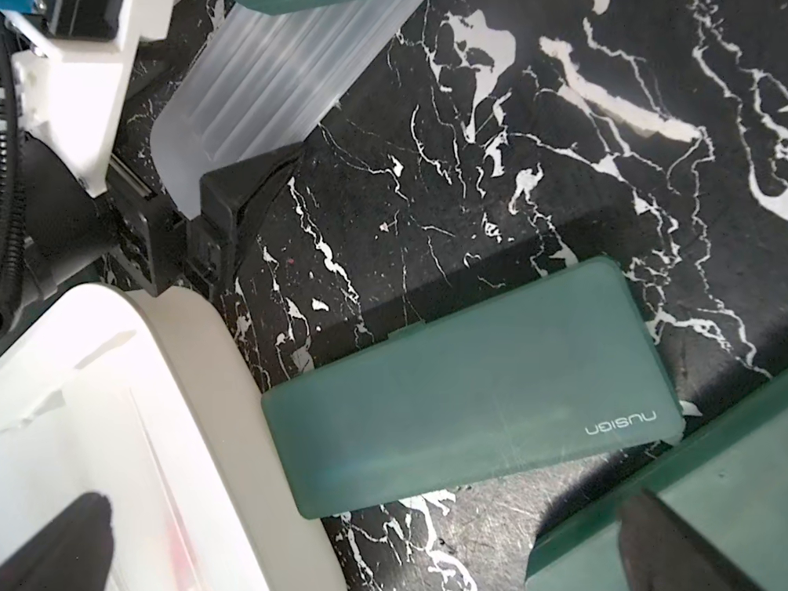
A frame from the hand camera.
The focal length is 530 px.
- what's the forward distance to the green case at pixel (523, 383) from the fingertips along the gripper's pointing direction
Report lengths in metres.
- Looks like 0.108 m.
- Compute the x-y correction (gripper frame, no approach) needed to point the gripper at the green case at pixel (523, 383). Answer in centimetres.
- Move the gripper 6.4 cm right and 7.0 cm down.
